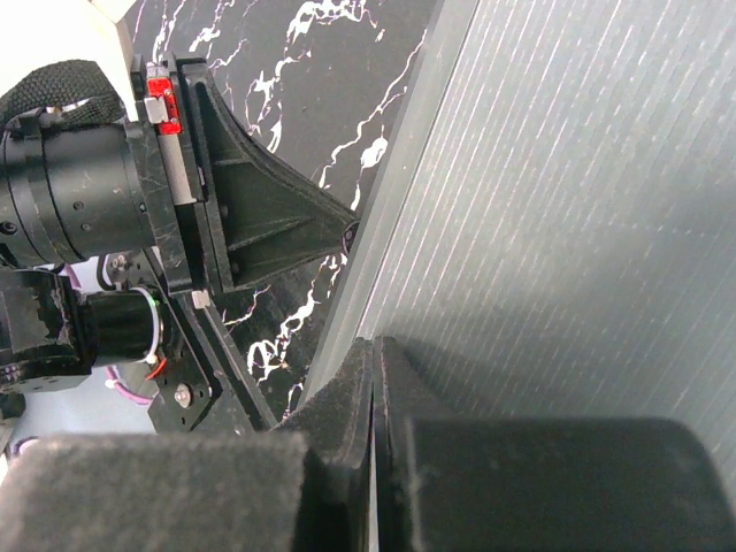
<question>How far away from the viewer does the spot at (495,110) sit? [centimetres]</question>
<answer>Roughly 12.7 centimetres.</answer>
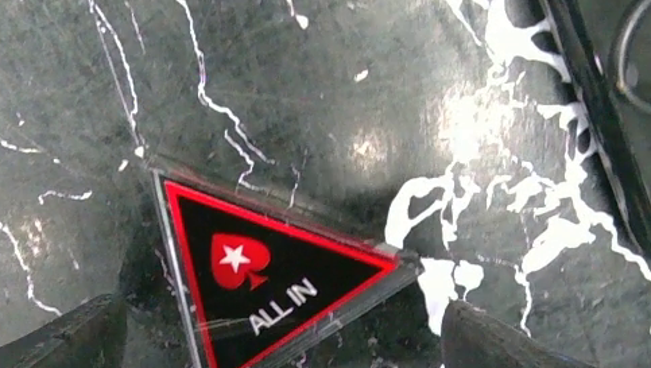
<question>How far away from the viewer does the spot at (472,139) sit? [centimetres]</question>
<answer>Roughly 14.2 centimetres.</answer>
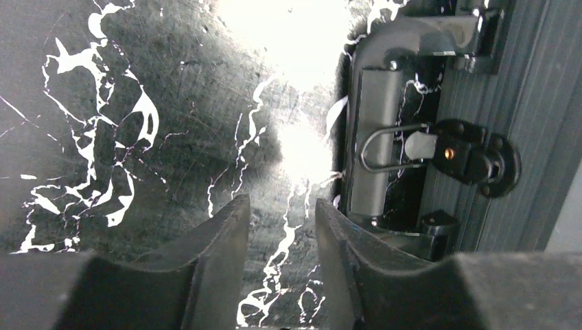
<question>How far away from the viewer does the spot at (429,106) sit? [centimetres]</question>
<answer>Roughly 19.3 centimetres.</answer>
